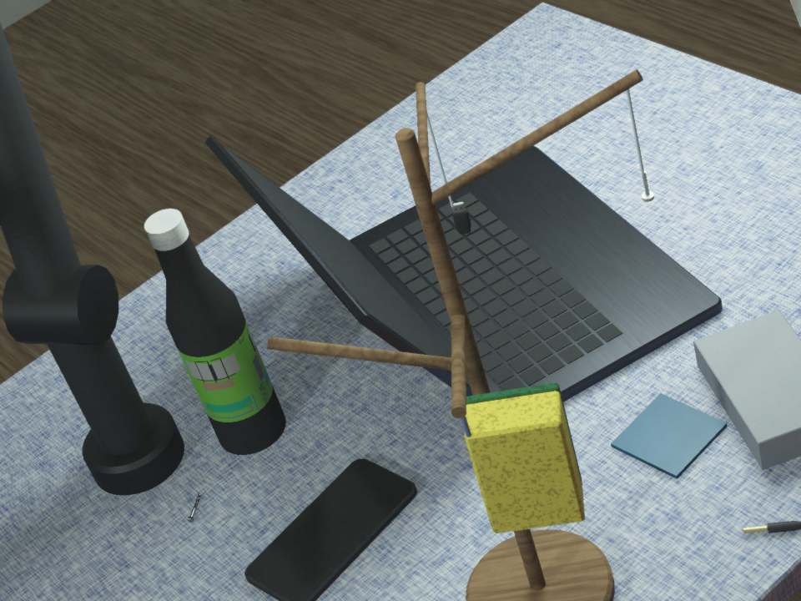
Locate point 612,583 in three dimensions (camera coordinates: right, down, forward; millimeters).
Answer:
(152, 202, 1167)

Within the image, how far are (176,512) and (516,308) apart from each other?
337 millimetres

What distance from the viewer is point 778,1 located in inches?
123.03

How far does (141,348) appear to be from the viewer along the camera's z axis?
151.7 centimetres

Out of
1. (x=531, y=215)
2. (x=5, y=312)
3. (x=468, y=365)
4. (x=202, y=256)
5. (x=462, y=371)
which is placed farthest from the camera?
(x=202, y=256)

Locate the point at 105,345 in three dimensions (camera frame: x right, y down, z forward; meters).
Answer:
(-0.235, 0.036, 1.302)

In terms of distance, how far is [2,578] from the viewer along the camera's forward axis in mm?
1335

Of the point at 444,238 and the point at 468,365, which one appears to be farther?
the point at 468,365

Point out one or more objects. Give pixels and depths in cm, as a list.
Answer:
- phone (330,532): 127.4 cm
- tile (668,435): 127.0 cm

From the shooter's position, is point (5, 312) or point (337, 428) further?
point (337, 428)

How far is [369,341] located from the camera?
1446 mm

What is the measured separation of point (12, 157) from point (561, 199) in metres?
0.537

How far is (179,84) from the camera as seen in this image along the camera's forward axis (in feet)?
11.269

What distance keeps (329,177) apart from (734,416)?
1.826ft

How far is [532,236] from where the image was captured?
1.481m

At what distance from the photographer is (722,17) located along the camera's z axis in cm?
312.8

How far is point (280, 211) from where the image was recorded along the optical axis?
132.6 centimetres

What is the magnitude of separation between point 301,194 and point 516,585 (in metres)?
0.583
